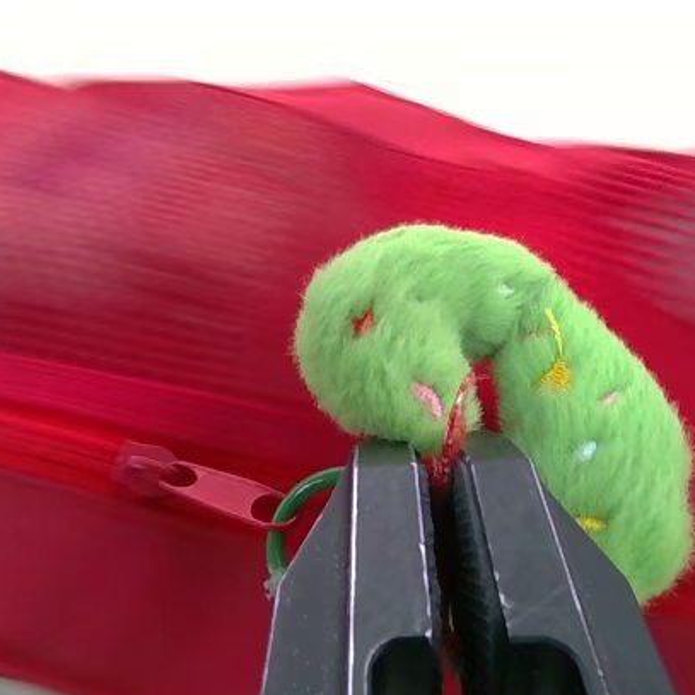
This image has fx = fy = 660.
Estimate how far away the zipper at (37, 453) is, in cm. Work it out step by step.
Actual span: about 1.2 cm
Endpoints: (32, 476), (47, 413)
Span in pixels = sqrt((47 - 32)^2 + (476 - 413)^2) = 65 px
Distance = focal length * actual span / span in pixels = 660 * 1.2 / 65 = 12.2 cm
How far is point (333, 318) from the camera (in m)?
0.09
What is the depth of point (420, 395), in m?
0.09
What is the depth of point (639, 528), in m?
0.10
